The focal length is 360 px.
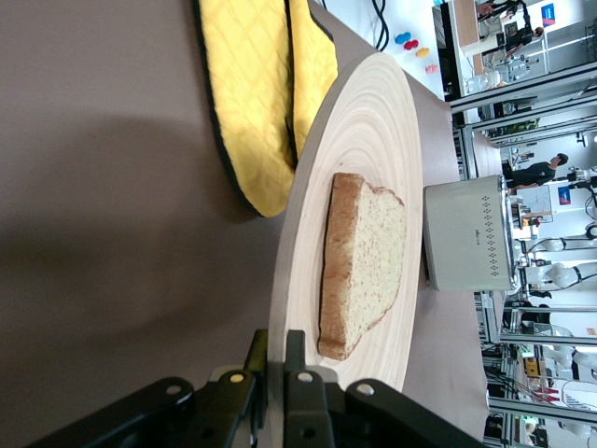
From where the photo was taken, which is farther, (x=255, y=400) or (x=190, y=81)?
(x=190, y=81)

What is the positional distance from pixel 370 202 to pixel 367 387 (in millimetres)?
150

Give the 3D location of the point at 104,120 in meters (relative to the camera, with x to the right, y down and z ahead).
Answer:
(-0.123, -0.067, 0.225)

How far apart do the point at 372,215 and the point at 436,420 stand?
0.17 meters

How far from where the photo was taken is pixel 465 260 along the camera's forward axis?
0.78 m

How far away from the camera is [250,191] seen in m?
0.31

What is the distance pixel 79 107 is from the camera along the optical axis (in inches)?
8.39

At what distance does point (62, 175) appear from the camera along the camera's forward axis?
7.91 inches

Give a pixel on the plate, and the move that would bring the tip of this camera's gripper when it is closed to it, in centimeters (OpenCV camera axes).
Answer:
(365,140), offset (5.5, -12.3, 8.8)

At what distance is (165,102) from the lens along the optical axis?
267mm

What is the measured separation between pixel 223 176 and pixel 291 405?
0.24 meters

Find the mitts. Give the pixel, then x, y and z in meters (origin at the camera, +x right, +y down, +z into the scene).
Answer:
(261, 94), at (-0.038, -0.126, 0.342)

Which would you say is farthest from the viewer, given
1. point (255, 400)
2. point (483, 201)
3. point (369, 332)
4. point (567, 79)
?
point (567, 79)

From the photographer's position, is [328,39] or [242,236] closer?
[242,236]

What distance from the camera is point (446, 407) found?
0.86 metres

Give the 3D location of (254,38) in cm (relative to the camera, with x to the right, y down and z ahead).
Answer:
(-4.4, -17.8, 33.7)

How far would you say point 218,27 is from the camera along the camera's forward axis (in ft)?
0.98

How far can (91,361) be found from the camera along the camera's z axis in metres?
0.20

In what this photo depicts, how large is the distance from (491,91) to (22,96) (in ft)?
4.66
